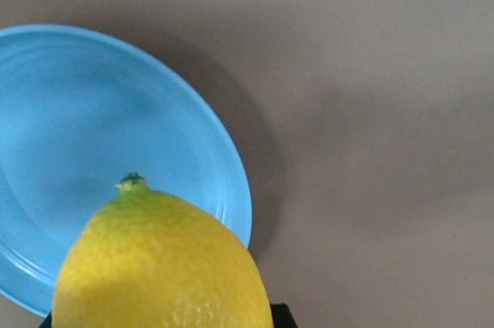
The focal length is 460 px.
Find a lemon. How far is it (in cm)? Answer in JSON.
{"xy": [161, 319], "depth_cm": 11.1}
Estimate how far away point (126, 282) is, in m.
0.115
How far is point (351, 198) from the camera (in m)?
0.248
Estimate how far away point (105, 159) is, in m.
0.271
